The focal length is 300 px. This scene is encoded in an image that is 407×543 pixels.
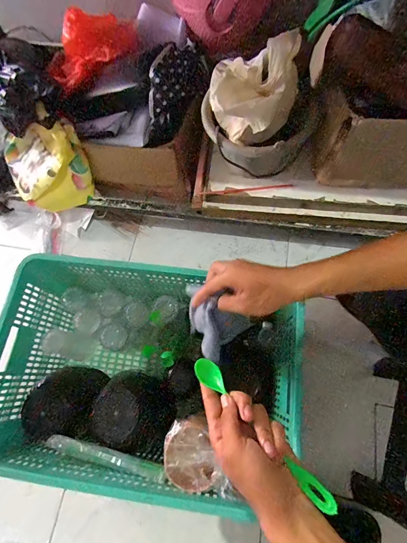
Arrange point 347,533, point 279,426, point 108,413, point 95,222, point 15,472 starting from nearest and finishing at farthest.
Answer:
point 279,426 < point 15,472 < point 347,533 < point 108,413 < point 95,222

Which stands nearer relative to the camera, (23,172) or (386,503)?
(386,503)

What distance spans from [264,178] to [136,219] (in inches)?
17.90

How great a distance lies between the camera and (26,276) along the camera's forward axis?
0.666m

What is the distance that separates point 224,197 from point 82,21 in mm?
539

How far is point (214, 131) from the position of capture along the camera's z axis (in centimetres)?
63.7

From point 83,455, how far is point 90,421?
11.4 centimetres

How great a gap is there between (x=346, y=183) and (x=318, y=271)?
0.480m

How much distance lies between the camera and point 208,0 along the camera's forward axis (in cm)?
70.0

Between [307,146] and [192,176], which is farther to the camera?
[192,176]

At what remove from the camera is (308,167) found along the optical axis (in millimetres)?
706

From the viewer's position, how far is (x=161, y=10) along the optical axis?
0.770m

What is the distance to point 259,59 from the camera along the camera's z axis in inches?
23.51

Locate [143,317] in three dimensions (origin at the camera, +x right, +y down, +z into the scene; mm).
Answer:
(-154, 118, 761)

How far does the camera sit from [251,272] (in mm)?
376

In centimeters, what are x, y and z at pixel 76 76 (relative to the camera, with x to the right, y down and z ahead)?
(-32.9, -50.5, 76.7)

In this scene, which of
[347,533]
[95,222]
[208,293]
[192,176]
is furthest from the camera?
[95,222]

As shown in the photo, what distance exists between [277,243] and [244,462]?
737 mm

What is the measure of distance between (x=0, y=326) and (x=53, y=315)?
0.154 metres

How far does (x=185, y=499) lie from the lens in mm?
487

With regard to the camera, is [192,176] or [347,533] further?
[192,176]

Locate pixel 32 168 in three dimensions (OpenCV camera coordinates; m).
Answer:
(-0.444, -0.267, 0.766)

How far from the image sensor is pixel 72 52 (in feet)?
2.465
